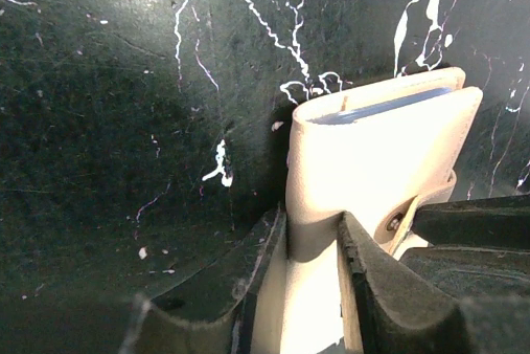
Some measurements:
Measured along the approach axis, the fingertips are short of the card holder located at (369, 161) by 0.7 cm.
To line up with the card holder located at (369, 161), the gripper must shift right.
